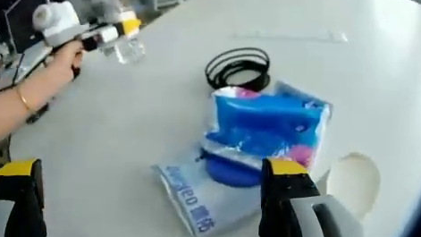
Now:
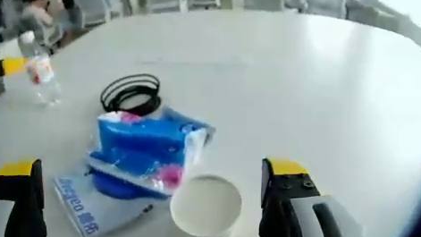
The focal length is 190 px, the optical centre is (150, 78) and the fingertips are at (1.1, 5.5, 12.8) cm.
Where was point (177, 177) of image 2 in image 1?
[305, 159]
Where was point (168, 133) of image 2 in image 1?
[300, 109]
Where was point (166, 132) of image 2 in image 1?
[298, 108]
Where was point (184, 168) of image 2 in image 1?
[316, 148]
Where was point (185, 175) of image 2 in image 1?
[317, 157]
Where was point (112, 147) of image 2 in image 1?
[232, 126]
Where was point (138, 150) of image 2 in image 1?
[262, 130]
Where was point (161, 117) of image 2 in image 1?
[276, 93]
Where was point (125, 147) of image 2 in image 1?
[248, 126]
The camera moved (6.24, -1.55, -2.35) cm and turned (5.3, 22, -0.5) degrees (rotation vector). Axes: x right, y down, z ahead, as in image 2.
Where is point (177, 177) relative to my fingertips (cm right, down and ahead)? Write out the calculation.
Match in image 1: (305, 159)
Lens distortion: too large to triangulate
Depth ~ 18.4 cm
Right of the camera ~ 2.9 cm
Down from the camera ~ 10.6 cm
Offset = (right, down, depth) - fingertips = (2.9, 10.6, 18.4) - (1.1, 5.5, 12.8) = (1.8, 5.1, 5.6) cm
Between the fingers? no
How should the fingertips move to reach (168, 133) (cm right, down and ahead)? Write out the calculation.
Match in image 1: (300, 109)
Lens distortion: too large to triangulate
Depth ~ 20.8 cm
Right of the camera ~ 2.1 cm
Down from the camera ~ 6.2 cm
Offset = (right, down, depth) - fingertips = (2.1, 6.2, 20.8) - (1.1, 5.5, 12.8) = (1.0, 0.7, 8.0) cm
Between the fingers? no
